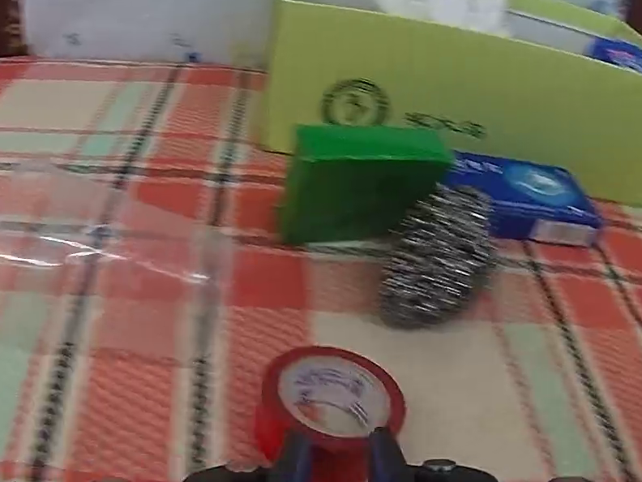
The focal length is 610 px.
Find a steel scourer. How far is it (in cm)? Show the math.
Pixel: (436, 258)
Endpoints: (394, 238), (486, 284)
Size in the image = √((486 − 394)² + (284 − 238)²) = 103 px
Physical size ≈ 4.1 cm
Depth = focal length × physical size / size in the image = 610 × 4.1 / 103 = 24.3 cm
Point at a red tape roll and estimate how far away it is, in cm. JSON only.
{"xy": [331, 406], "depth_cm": 17.9}
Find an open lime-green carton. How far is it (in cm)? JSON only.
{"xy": [478, 110], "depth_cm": 31.0}
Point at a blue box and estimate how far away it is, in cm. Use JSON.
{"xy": [535, 191], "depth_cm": 30.7}
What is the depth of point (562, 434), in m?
0.21
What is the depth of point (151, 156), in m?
0.30
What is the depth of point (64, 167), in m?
0.28
